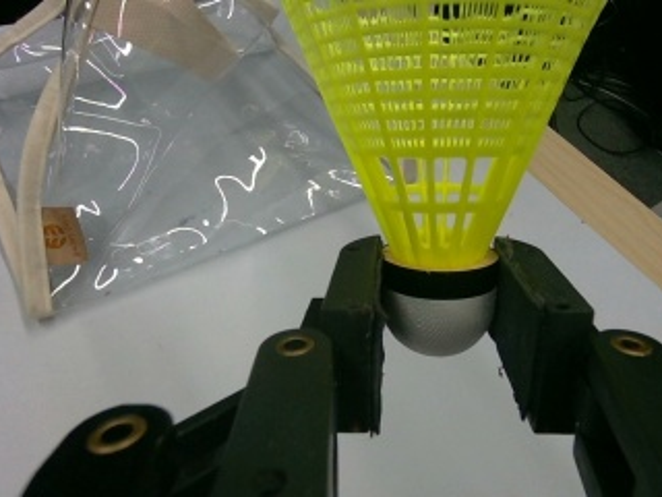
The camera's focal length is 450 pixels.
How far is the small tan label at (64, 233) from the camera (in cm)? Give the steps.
Actual span ≈ 3.0 cm
Edge pixels: (64, 208), (64, 264)
Apparent span = 264 − 208 = 56 px
Depth = focal length × actual span ÷ apparent span = 450 × 3.0 ÷ 56 = 24.1 cm
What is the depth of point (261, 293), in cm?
27.0
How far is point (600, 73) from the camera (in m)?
1.808
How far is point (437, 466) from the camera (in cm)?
22.7
